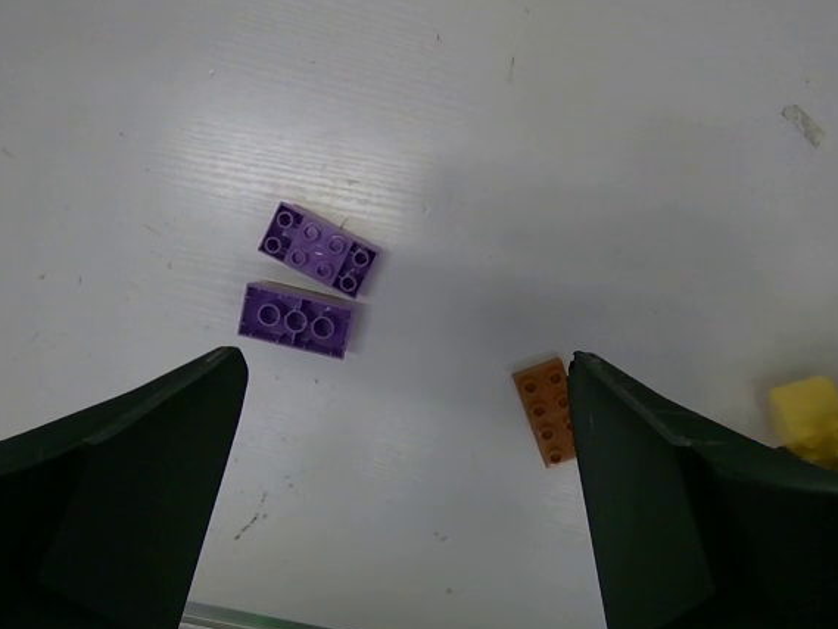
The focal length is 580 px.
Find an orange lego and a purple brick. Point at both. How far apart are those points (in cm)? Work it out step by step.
Orange lego: at (541, 385), depth ~ 35.6 cm
Purple brick: at (284, 315), depth ~ 34.1 cm
Gap across the image ~ 16.0 cm
Depth gap = 35.6 - 34.1 = 1.5 cm
Total distance = sqrt(gap across the image**2 + depth gap**2) = sqrt(16.0**2 + 1.5**2) = 16.1 cm
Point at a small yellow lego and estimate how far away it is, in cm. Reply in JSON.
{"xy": [809, 407], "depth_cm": 33.0}
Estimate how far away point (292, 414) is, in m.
0.367
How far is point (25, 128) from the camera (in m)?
0.339
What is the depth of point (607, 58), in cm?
33.0
